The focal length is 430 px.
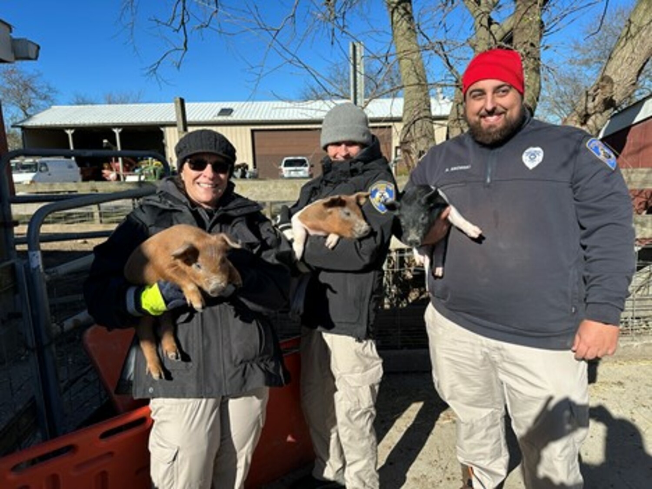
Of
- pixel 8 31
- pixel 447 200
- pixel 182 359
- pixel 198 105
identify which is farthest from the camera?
pixel 198 105

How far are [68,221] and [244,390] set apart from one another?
43.3 ft

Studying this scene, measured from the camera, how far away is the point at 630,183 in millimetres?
4668

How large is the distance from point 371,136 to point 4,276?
7.40ft

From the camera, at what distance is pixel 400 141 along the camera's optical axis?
17.7ft

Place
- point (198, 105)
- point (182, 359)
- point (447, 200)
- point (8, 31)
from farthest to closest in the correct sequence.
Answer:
point (198, 105) > point (8, 31) > point (447, 200) > point (182, 359)

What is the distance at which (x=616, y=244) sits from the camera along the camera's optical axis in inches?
81.4

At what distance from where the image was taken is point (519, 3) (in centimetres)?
459

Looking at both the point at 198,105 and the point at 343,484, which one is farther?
the point at 198,105

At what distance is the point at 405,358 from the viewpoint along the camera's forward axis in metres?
4.42

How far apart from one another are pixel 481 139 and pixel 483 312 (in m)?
0.95

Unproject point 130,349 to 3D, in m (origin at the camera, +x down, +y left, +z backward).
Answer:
(0.55, 1.02, -2.25)

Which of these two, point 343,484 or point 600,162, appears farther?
point 343,484

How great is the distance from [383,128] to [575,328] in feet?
13.7

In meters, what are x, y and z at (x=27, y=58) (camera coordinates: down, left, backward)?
(-2.44, 3.93, -5.69)

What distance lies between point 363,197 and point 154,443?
1743 mm

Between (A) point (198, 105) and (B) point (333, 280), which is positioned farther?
(A) point (198, 105)

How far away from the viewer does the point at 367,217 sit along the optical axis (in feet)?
8.64

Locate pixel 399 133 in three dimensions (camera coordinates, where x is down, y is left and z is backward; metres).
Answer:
(-1.44, -0.95, -5.62)

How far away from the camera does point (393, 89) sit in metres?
4.95

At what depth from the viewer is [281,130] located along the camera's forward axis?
33531 mm

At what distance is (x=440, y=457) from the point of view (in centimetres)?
323

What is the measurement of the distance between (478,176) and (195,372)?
1786 mm
